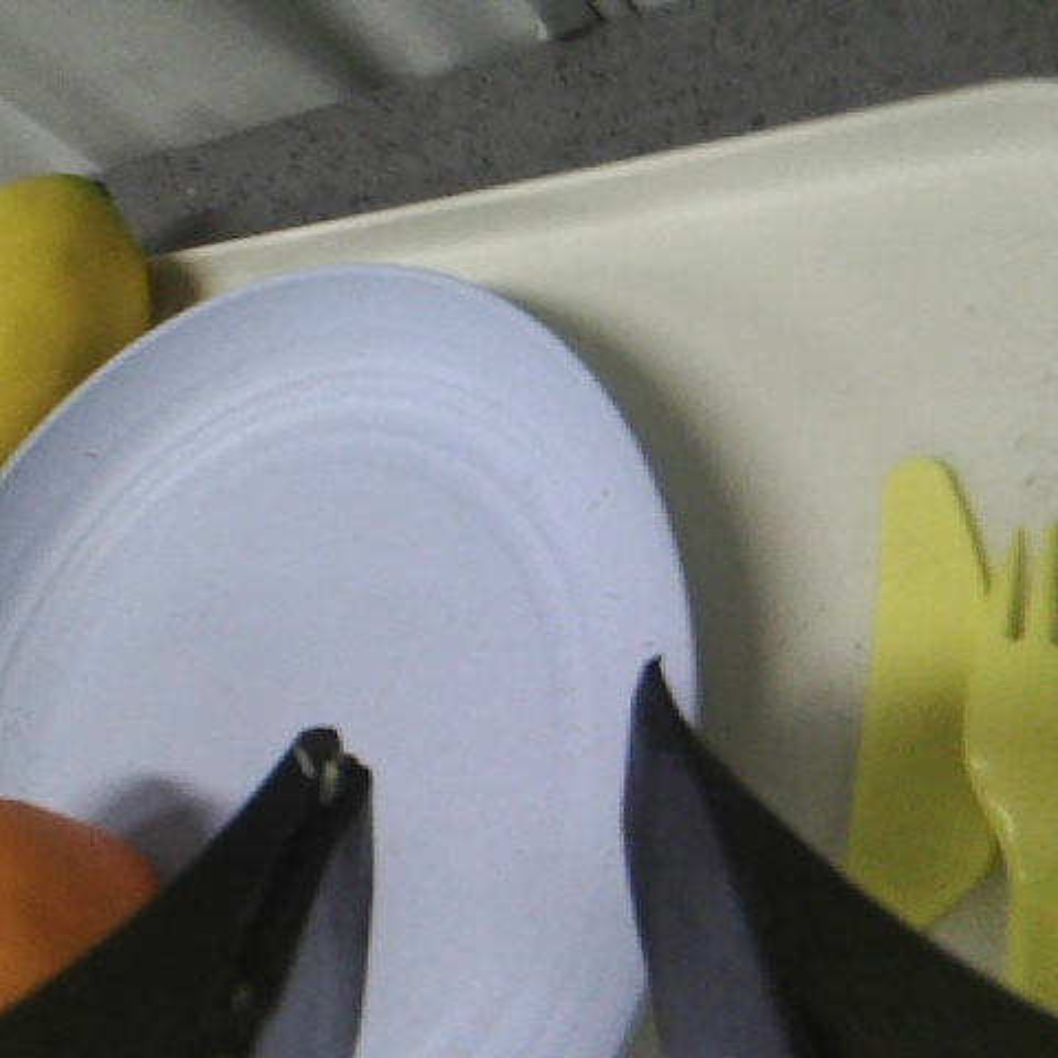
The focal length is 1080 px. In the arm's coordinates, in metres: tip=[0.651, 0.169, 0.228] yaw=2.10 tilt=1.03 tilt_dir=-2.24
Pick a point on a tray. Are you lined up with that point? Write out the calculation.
Tray: at (816, 303)
Spot straight below the gripper: (763, 935)
Offset right in the picture ≈ 0.032 m
Offset up in the picture ≈ 0.114 m
Picture right, in the arm's axes = (cos(yaw), sin(yaw)) = (cos(2.10), sin(2.10)) = (-0.505, 0.863)
Picture up, in the arm's axes = (-sin(yaw), cos(yaw)) = (-0.863, -0.505)
Move = offset right * picture right + offset up * picture up = 0.032 * (-0.505, 0.863) + 0.114 * (-0.863, -0.505) = (-0.115, -0.030) m
New position = tip + move = (0.651, 0.169) + (-0.115, -0.030) = (0.536, 0.139) m
Length of the move = sqrt((-0.115)^2 + (-0.030)^2) = 0.119 m
Lined up (within 0.02 m)? 0.119 >= 0.02, so no
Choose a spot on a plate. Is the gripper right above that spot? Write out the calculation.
Plate: at (351, 505)
Spot straight below the gripper: (763, 935)
Offset right in the picture ≈ -0.083 m
Offset up in the picture ≈ 0.105 m
Picture right, in the arm's axes = (cos(yaw), sin(yaw)) = (cos(2.10), sin(2.10)) = (-0.505, 0.863)
Picture up, in the arm's axes = (-sin(yaw), cos(yaw)) = (-0.863, -0.505)
Move = offset right * picture right + offset up * picture up = -0.083 * (-0.505, 0.863) + 0.105 * (-0.863, -0.505) = (-0.049, -0.125) m
New position = tip + move = (0.651, 0.169) + (-0.049, -0.125) = (0.602, 0.044) m
Length of the move = sqrt((-0.049)^2 + (-0.125)^2) = 0.134 m
Lined up (within 0.02 m)? 0.134 >= 0.02, so no
